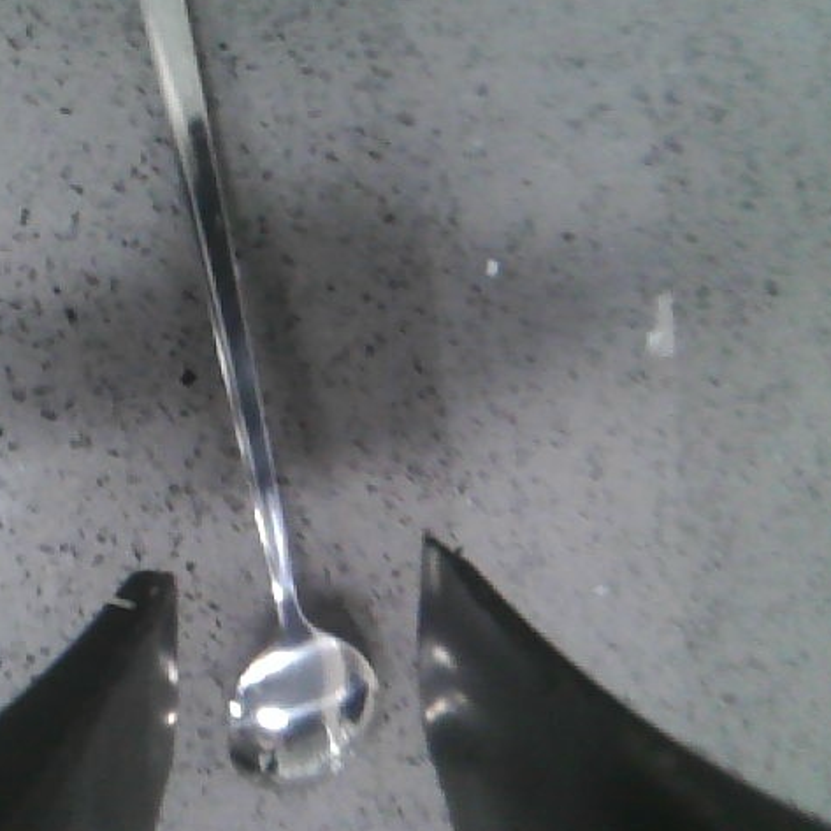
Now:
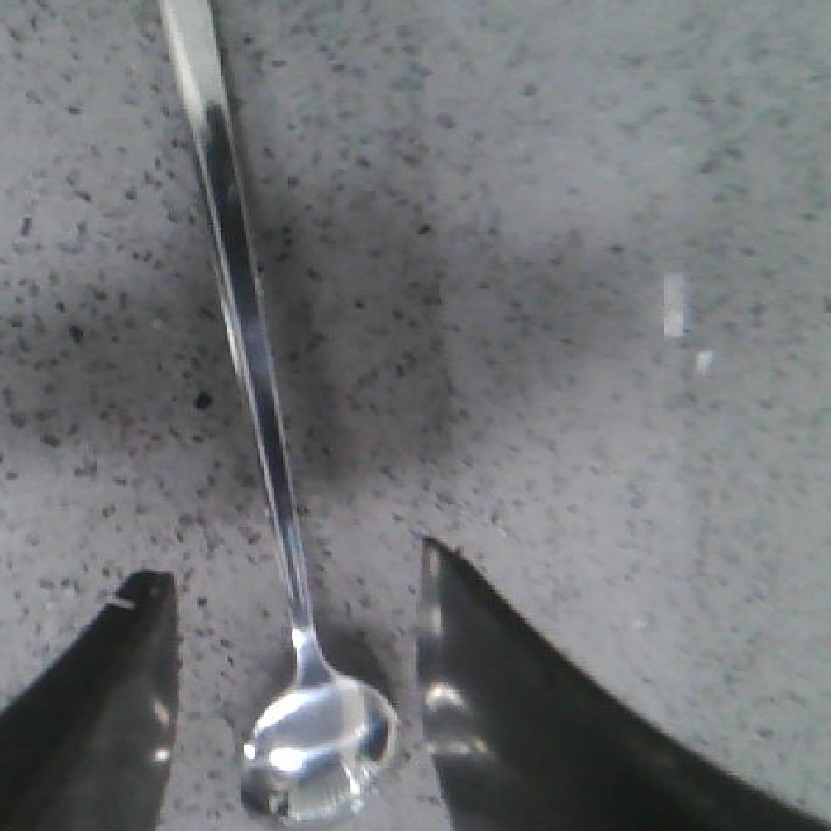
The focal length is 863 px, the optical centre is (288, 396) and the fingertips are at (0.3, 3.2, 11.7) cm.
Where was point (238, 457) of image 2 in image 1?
[222, 430]
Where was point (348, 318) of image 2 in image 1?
[321, 301]
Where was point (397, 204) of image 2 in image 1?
[363, 195]
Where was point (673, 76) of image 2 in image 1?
[614, 76]
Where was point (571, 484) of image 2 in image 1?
[534, 456]
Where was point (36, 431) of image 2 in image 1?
[35, 405]
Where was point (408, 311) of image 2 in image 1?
[376, 294]
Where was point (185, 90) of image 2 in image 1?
[166, 91]
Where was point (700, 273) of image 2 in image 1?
[647, 258]
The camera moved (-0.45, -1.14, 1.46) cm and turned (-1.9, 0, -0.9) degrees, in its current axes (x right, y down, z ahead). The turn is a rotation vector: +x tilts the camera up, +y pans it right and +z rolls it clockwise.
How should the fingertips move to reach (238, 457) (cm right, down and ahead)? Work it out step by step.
In image 1: (222, 430)
Lens distortion: small
With the camera's turn undone = (222, 430) rotated by (1.9, 0, 0.9) degrees = (222, 400)
Parallax in y = 400 − 457 = -57 px
Pixels from centre = 400 − 396 = 4 px
Depth = (focal length × move down − pixels from centre × move ahead) / parallax = (863 × (-1.14) − 4 × 1.46) / (-57) = (-983.82 − 5.84) / (-57) = -989.66 / (-57) = 17.4 cm
Right of the camera = (x − centre x) × depth / focal length = (238 − 288) × 17.4 / 863 = -1.0 cm
Down from the camera = (y − centre y) × depth / focal length = (457 − 396) × 17.4 / 863 = 1.2 cm
Offset = (right, down, depth) − fingertips = (-1.0, 1.2, 17.4) − (0.3, 3.2, 11.7) = (-1.3, -2.0, 5.7) cm
Between the fingers? no
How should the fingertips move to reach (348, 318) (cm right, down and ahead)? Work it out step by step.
In image 1: (321, 301)
Lens distortion: small
With the camera's turn undone = (321, 301) rotated by (1.9, 0, 0.9) degrees = (323, 272)
Parallax in y = 272 − 318 = -46 px
Pixels from centre = 272 − 396 = -124 px
Depth = (focal length × move down − pixels from centre × move ahead) / parallax = (863 × (-1.14) − (-124) × 1.46) / (-46) = (-983.82 − (-181.04)) / (-46) = -802.78 / (-46) = 17.5 cm
Right of the camera = (x − centre x) × depth / focal length = (348 − 288) × 17.5 / 863 = 1.2 cm
Down from the camera = (y − centre y) × depth / focal length = (318 − 396) × 17.5 / 863 = -1.6 cm
Offset = (right, down, depth) − fingertips = (1.2, -1.6, 17.5) − (0.3, 3.2, 11.7) = (0.9, -4.8, 5.8) cm
Between the fingers? no
